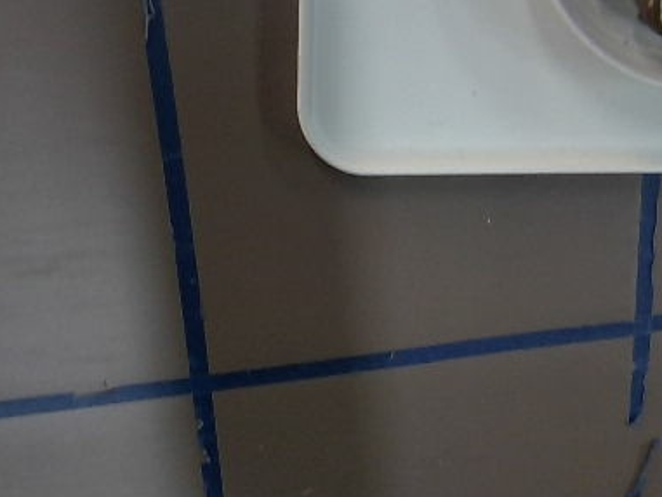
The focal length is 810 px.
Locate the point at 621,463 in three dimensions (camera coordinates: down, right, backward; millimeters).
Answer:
(122, 164, -467)

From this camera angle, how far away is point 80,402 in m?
0.402

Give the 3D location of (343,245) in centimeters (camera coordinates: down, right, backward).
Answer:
(-0.1, 0.6, -40.5)

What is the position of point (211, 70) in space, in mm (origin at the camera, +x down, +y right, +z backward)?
(-82, -55, -369)

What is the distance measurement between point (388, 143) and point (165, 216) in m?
0.113

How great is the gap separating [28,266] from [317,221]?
0.141 meters

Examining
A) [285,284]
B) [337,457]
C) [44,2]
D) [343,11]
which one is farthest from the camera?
[337,457]

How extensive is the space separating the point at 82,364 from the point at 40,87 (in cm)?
13.7

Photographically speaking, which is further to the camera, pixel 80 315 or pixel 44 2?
pixel 80 315

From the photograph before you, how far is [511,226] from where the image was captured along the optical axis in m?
0.418

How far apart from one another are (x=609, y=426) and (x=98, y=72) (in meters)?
0.331

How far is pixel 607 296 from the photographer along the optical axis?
438 mm

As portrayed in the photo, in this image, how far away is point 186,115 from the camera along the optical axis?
373 mm

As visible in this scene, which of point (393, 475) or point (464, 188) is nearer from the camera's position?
point (464, 188)

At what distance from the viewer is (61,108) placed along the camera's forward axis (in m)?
0.361

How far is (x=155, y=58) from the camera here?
363 millimetres

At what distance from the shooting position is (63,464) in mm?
410

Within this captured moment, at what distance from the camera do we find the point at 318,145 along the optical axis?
377mm

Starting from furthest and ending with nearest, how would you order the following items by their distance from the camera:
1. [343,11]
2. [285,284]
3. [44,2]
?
[285,284]
[343,11]
[44,2]

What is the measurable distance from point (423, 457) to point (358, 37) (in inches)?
8.91

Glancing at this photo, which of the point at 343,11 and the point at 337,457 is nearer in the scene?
the point at 343,11

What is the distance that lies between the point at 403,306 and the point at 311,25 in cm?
14.9

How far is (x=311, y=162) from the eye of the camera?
390 mm
